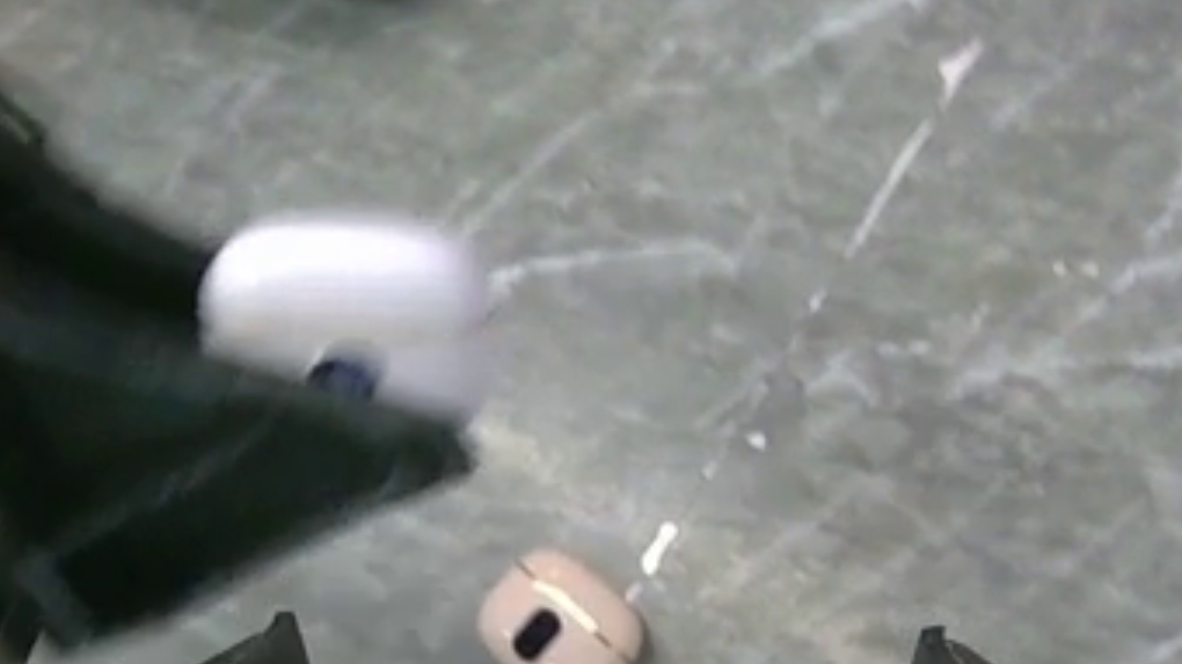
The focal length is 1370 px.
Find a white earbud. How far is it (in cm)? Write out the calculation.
Position in the image: (359, 304)
Endpoints: (214, 263), (480, 334)
Apparent size = sqrt((480 - 214)^2 + (334 - 263)^2) = 275 px
Real size: about 5.0 cm
Distance from the camera = focal length * real size / apparent size = 1370 * 5.0 / 275 = 24.9 cm
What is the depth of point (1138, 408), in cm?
45.8
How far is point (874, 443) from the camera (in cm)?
47.4
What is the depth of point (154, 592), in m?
0.26
